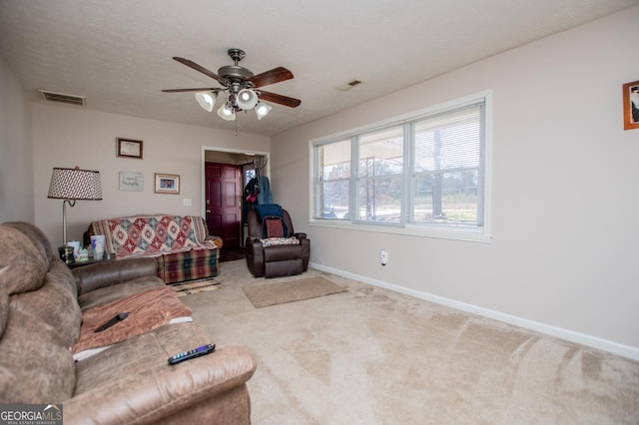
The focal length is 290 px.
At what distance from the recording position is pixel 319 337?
7.98ft

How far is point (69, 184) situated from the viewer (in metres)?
2.83

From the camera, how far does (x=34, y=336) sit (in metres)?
1.04

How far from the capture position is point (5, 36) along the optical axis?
239 centimetres

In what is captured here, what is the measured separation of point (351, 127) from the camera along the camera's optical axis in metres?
4.27

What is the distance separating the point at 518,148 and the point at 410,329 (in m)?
1.91

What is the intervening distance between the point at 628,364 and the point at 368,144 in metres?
3.29

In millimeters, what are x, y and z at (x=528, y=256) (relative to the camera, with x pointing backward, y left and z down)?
(-2578, -1868, 397)

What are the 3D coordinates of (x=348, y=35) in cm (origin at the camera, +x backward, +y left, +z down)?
(-243, -25, -149)

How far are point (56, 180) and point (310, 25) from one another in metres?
2.78

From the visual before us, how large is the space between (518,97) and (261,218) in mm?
3698

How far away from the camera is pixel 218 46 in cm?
258

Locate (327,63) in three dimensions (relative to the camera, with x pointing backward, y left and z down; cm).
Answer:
(-291, -9, -151)

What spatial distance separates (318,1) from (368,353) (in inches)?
101

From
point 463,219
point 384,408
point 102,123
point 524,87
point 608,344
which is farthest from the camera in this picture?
point 102,123

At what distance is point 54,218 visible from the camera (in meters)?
4.11

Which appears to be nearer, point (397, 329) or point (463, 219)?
point (397, 329)

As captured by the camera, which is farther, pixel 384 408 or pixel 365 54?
pixel 365 54

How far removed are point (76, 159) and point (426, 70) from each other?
489cm

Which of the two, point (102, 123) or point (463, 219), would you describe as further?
point (102, 123)

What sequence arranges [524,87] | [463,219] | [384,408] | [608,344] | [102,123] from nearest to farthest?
[384,408], [608,344], [524,87], [463,219], [102,123]

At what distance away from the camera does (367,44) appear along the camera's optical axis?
2.57m

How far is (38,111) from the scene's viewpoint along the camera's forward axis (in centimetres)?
396
